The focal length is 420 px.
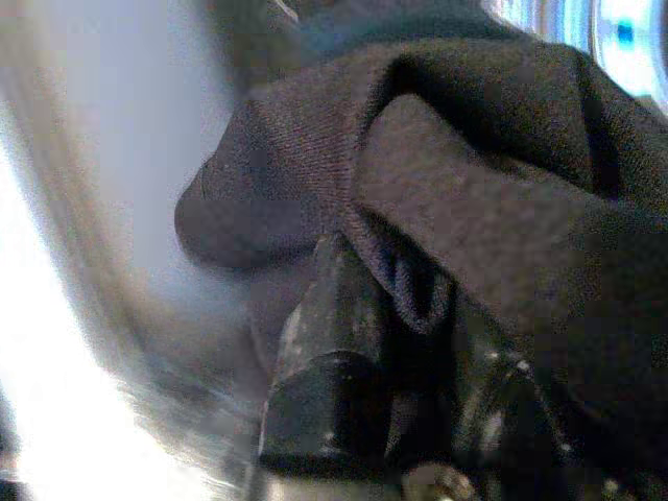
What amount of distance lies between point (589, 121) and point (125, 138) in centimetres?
14.5

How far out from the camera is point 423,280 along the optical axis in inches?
2.43

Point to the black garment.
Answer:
(492,209)

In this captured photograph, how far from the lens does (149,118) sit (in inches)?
6.26

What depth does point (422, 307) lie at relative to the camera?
0.062m

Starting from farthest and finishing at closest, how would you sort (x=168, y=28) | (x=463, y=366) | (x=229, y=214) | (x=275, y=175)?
(x=168, y=28)
(x=229, y=214)
(x=275, y=175)
(x=463, y=366)

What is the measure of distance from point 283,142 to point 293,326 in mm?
39

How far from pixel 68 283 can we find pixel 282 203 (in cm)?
8.8

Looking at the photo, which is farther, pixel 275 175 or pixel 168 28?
pixel 168 28

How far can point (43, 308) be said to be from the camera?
0.131 meters

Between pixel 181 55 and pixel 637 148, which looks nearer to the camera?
pixel 637 148

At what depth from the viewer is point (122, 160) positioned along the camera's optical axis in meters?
0.150

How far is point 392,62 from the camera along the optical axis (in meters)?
0.064

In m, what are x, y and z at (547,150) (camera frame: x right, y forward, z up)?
(0.034, 0.066, 0.015)

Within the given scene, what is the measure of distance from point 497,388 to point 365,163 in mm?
37

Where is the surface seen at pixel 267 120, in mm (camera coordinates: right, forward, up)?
(-13, 85, 25)

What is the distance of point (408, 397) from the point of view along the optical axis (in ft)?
0.207

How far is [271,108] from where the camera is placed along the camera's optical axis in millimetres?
84
